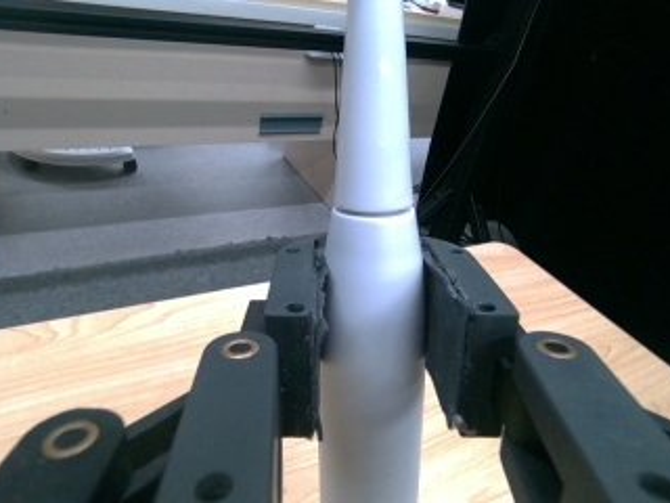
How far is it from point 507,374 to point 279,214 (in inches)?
60.30

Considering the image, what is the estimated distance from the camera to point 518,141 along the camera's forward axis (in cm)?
125.6

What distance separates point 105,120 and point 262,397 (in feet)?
4.107

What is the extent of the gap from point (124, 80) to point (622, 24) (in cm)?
112.7

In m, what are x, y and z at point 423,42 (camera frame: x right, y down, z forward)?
(0.225, -0.528, 1.154)

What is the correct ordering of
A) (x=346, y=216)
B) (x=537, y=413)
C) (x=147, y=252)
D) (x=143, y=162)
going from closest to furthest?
(x=537, y=413), (x=346, y=216), (x=147, y=252), (x=143, y=162)

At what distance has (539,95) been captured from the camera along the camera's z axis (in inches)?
46.45

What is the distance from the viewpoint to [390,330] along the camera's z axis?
93 millimetres

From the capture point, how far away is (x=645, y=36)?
940 millimetres

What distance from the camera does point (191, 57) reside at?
1.116m

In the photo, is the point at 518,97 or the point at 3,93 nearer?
the point at 3,93

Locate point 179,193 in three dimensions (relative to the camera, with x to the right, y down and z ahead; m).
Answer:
(-0.550, -0.203, 1.585)

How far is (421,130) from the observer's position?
1539 millimetres

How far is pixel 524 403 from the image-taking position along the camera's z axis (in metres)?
0.068

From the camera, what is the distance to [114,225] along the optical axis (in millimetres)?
1377

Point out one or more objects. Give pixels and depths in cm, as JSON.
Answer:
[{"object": "white handle", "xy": [373, 346], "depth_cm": 9.3}]

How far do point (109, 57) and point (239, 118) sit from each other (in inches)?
13.86

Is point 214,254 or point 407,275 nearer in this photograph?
point 407,275
